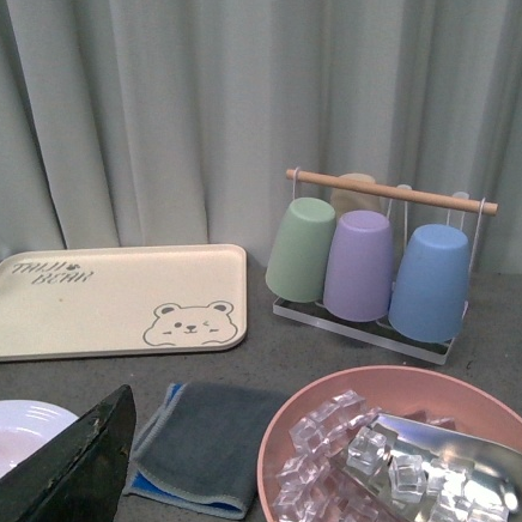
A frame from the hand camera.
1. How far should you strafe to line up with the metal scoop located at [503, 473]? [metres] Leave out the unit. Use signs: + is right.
0.134
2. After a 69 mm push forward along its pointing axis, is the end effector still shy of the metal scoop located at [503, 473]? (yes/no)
Yes.
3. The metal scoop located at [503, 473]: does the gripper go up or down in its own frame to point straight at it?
down
